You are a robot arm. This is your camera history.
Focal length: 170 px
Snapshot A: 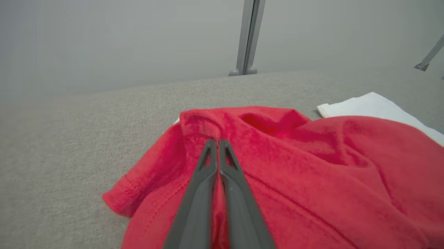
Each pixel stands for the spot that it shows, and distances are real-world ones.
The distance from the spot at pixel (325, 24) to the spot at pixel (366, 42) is 0.255m.
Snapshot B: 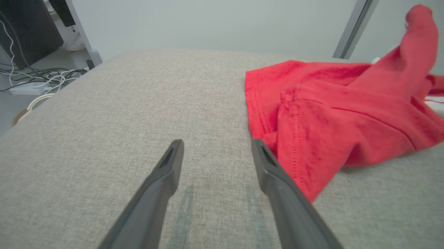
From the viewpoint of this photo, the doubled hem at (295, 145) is 0.136m away.
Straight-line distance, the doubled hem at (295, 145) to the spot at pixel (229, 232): 0.081m.
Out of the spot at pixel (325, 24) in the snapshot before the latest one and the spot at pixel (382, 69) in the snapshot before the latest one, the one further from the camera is the spot at pixel (325, 24) in the snapshot before the latest one.
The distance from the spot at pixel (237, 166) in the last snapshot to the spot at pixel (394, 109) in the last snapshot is 0.143m.
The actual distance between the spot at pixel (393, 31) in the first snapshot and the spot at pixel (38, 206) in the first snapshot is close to 1.122m.
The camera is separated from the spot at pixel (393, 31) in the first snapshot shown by 0.662m.
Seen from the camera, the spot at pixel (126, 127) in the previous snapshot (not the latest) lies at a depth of 0.193m.
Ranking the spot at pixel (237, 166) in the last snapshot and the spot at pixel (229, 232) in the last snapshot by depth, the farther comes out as the spot at pixel (237, 166) in the last snapshot.
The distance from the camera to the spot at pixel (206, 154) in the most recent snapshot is 0.157m.
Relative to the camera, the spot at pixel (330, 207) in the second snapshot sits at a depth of 0.126m.
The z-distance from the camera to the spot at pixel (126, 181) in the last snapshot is 0.140m.
